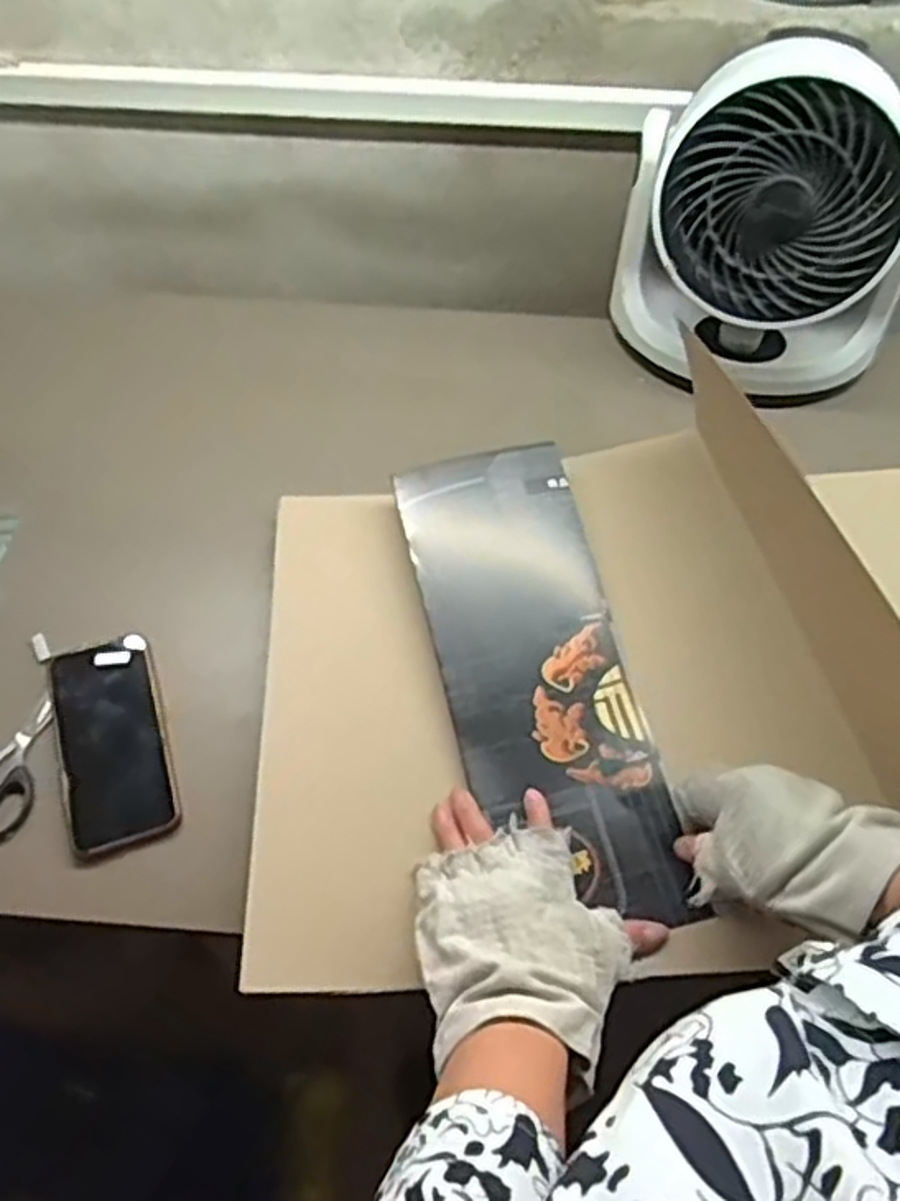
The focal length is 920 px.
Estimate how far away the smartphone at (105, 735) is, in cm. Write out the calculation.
Opposite edges: (90, 646), (129, 849)
Physical size parallel to the image plane ~ 15.4 cm
Size in the image = sqrt((129 - 90)**2 + (849 - 646)**2) = 207 px
Distance from the camera = focal length * physical size / size in the image = 920 * 15.4 / 207 = 68.4 cm
